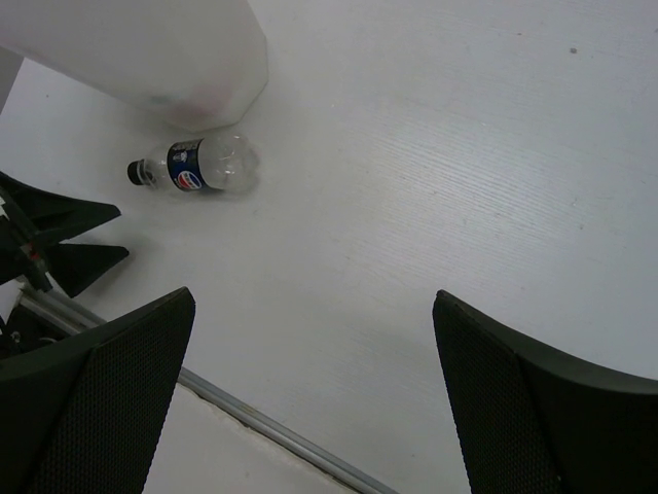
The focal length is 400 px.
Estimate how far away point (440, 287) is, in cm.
41.1
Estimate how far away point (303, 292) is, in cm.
44.8
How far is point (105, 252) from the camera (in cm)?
48.0
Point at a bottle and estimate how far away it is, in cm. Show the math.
Pixel: (220, 162)
Endpoints: (131, 163), (257, 163)
Size in pixels = 257 - 131 = 126 px
Actual size ≈ 15.1 cm
Distance from the camera = focal length × actual size / size in pixels = 400 × 15.1 / 126 = 47.9 cm
